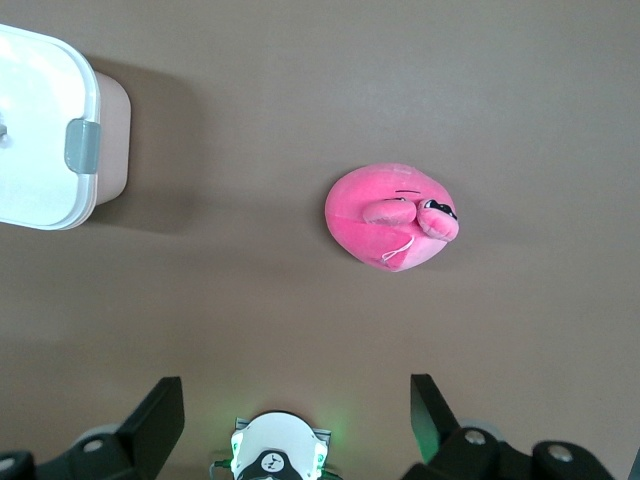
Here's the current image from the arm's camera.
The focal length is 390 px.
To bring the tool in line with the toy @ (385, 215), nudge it right.
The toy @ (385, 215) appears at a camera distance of 17.6 in.
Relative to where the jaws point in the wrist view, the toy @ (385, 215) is 2.2 in up.
